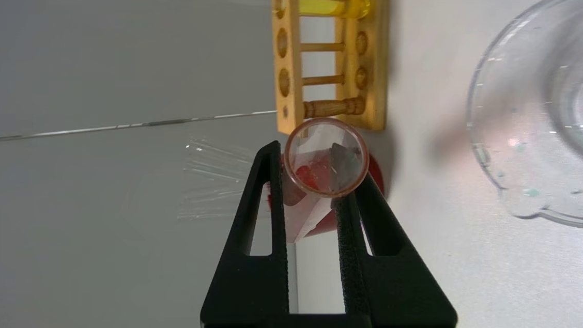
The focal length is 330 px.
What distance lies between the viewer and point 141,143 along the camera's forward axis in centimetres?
42.4

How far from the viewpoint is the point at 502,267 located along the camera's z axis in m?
0.21

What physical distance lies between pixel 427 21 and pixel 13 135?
0.44 m

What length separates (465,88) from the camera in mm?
218

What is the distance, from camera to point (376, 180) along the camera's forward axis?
0.31 meters

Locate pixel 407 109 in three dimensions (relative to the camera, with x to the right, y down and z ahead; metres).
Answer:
(0.092, -0.043, 0.268)

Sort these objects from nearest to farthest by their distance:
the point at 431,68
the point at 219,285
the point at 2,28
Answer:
1. the point at 219,285
2. the point at 431,68
3. the point at 2,28

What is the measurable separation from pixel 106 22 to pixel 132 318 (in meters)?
0.40

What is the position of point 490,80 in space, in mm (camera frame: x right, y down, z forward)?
(113, -47, 193)

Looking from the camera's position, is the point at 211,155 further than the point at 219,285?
Yes

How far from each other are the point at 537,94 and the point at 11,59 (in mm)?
473

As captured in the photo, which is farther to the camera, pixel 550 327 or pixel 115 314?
pixel 115 314

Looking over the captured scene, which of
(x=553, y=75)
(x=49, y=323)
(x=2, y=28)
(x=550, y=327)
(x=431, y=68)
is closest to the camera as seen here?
(x=553, y=75)

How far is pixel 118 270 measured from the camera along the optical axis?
0.45m

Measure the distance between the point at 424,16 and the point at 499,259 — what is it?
0.17 meters

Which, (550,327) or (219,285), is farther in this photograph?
(550,327)

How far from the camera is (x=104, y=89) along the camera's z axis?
1.287 ft

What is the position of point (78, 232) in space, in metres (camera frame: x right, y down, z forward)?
(-0.276, 0.088, 0.417)

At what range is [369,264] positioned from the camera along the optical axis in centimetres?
8.0

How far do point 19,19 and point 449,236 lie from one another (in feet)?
1.54

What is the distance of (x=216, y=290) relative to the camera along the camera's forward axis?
0.07 meters

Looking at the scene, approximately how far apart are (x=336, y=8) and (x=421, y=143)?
126 mm

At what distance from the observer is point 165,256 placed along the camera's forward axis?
18.56 inches
